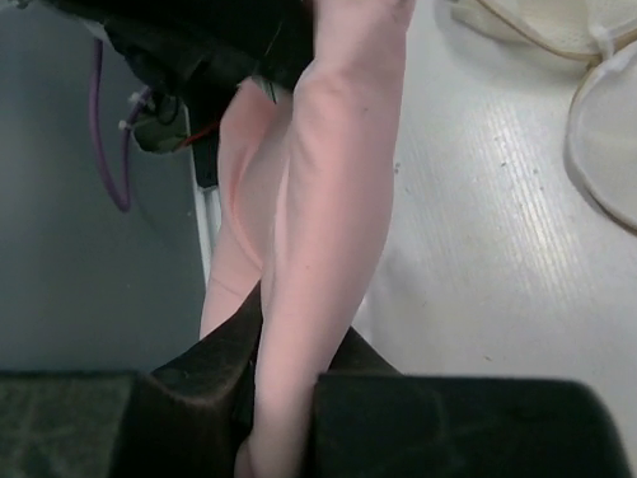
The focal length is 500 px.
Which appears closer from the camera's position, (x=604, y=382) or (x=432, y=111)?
(x=604, y=382)

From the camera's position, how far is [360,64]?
83 millimetres

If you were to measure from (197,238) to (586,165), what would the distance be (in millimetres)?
327

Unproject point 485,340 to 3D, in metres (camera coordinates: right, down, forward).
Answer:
(0.120, 0.073, 0.365)

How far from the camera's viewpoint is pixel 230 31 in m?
0.107

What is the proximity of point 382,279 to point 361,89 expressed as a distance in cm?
32.6

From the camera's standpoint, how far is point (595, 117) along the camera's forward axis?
0.365 metres

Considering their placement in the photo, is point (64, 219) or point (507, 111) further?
point (64, 219)

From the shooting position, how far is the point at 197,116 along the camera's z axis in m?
0.480

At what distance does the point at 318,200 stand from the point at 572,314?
0.332m

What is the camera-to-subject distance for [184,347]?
0.439 m

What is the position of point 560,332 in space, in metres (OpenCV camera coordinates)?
(0.168, 0.065, 0.351)

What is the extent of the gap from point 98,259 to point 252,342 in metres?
0.451

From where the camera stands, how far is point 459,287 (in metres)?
0.379

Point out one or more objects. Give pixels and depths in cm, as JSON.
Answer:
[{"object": "bra", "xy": [328, 172], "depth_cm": 7.7}]

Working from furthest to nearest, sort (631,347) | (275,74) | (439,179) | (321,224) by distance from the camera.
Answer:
1. (439,179)
2. (631,347)
3. (275,74)
4. (321,224)

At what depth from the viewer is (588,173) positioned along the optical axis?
14.28 inches

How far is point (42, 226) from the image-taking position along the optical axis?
526 mm
